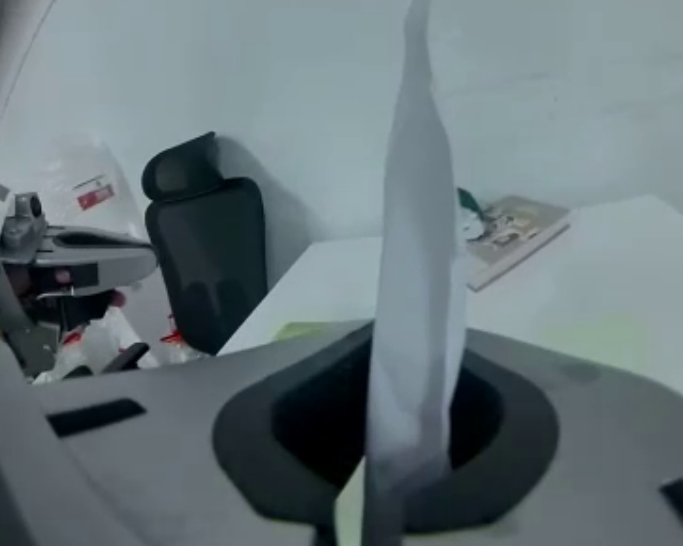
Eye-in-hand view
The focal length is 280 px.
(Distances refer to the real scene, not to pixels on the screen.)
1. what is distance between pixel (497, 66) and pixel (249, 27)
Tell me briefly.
The distance is about 65.7 cm.
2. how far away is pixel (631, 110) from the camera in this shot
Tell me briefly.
I'd say 36.6 cm.
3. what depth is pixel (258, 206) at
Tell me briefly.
Approximately 76.6 cm.
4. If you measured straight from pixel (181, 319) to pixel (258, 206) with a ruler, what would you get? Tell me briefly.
Roughly 58.5 cm.
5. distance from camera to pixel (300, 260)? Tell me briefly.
Its depth is about 79.0 cm.
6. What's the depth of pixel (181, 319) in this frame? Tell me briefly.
Around 105.1 cm.
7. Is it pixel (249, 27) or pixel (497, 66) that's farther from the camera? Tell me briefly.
The farther one is pixel (249, 27).
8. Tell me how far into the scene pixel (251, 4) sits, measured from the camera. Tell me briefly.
53.0 cm or so.
